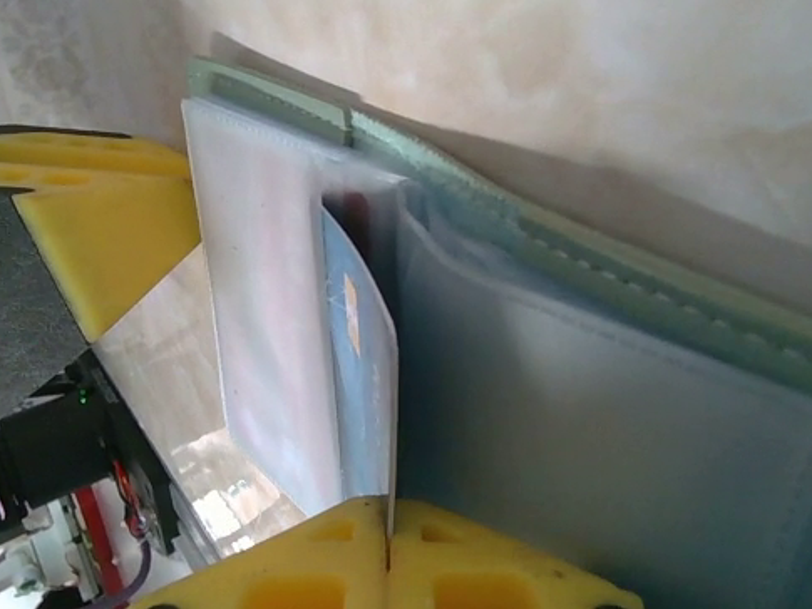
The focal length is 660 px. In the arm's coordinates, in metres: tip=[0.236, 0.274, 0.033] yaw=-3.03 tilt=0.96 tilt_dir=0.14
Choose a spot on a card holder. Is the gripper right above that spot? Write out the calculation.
Card holder: pixel (605, 430)
Where the gripper would land: (463, 492)
Offset right in the picture ≈ 0.020 m
Offset up in the picture ≈ 0.024 m
Picture right, in the arm's axes = (cos(yaw), sin(yaw)) = (cos(-3.03), sin(-3.03)) = (-0.994, -0.111)
Picture up, in the arm's axes = (-sin(yaw), cos(yaw)) = (0.111, -0.994)
Move = offset right × picture right + offset up × picture up = 0.020 × (-0.994, -0.111) + 0.024 × (0.111, -0.994) = (-0.017, -0.026) m
Goal = tip + move = (0.236, 0.274) + (-0.017, -0.026) = (0.219, 0.248) m
Distance to move = √((-0.017)² + (-0.026)²) = 0.031 m
Lined up (within 0.02 m)? 0.031 ≥ 0.02, so no
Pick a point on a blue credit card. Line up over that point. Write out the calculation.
Blue credit card: pixel (362, 362)
Where the gripper would land: (463, 492)
Offset right in the picture ≈ -0.021 m
Offset up in the picture ≈ 0.014 m
Picture right, in the arm's axes = (cos(yaw), sin(yaw)) = (cos(-3.03), sin(-3.03)) = (-0.994, -0.111)
Picture up, in the arm's axes = (-sin(yaw), cos(yaw)) = (0.111, -0.994)
Move = offset right × picture right + offset up × picture up = -0.021 × (-0.994, -0.111) + 0.014 × (0.111, -0.994) = (0.022, -0.012) m
Goal = tip + move = (0.236, 0.274) + (0.022, -0.012) = (0.258, 0.262) m
Distance to move = √(0.022² + (-0.012)²) = 0.025 m
Already lined up (within 0.02 m)? 0.025 ≥ 0.02, so no
